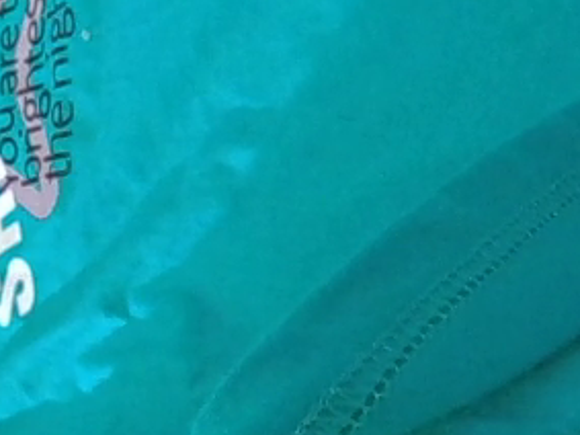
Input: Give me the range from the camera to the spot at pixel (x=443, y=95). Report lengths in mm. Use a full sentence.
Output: From where the picture was taken, the spot at pixel (x=443, y=95) is about 236 mm away.
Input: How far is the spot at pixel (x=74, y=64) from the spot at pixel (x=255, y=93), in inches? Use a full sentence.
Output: In the real scene, the spot at pixel (x=74, y=64) and the spot at pixel (x=255, y=93) are separated by 3.9 in, point to point.
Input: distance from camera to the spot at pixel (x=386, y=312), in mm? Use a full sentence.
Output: In this image, the depth of the spot at pixel (x=386, y=312) is roughly 100 mm.
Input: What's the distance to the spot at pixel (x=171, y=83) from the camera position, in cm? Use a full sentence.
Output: The spot at pixel (x=171, y=83) lies at roughly 30.0 cm from the camera.
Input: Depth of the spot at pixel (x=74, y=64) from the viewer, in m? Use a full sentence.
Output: From where the picture was taken, the spot at pixel (x=74, y=64) is about 0.332 m away.
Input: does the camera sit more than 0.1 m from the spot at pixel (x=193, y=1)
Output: Yes.
